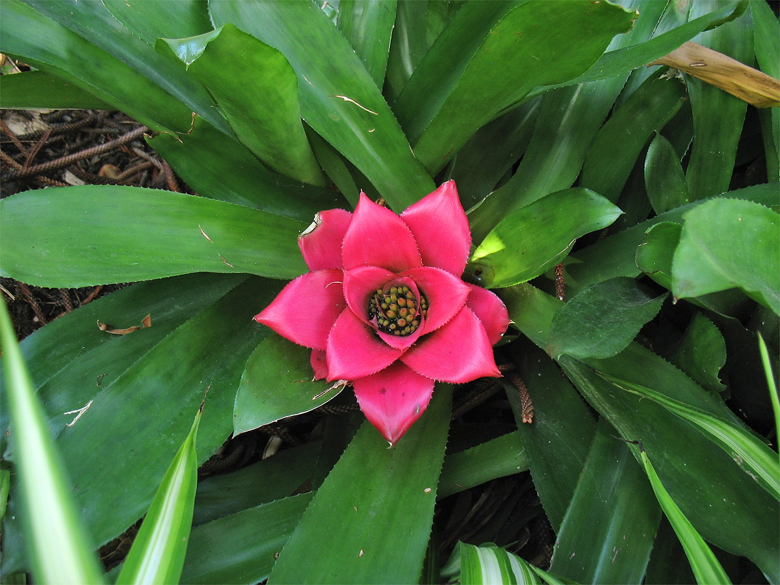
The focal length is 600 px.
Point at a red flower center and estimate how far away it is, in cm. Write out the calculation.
Pixel: (397, 309)
Opposite edges: (368, 309), (428, 311)
Size in the image = √((428 − 368)² + (311 − 309)²) = 60 px
Real size ≈ 3.6 cm
Distance = focal length × real size / size in the image = 600 × 3.6 / 60 = 36.0 cm
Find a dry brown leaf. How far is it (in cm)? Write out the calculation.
Pixel: (125, 331)
Opposite edges: (98, 328), (151, 324)
Size in the image = √((151 − 98)² + (328 − 324)²) = 53 px
Real size ≈ 3.7 cm
Distance = focal length × real size / size in the image = 600 × 3.7 / 53 = 41.9 cm
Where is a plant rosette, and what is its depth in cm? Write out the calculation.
Pixel: (390, 305)
Opposite edges: (362, 192), (428, 403)
Size in the image = √((428 − 362)² + (403 − 192)²) = 221 px
Real size ≈ 12.5 cm
Distance = focal length × real size / size in the image = 600 × 12.5 / 221 = 33.9 cm
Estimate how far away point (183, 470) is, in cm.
27.5
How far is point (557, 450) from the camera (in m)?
0.393
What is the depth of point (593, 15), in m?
0.302
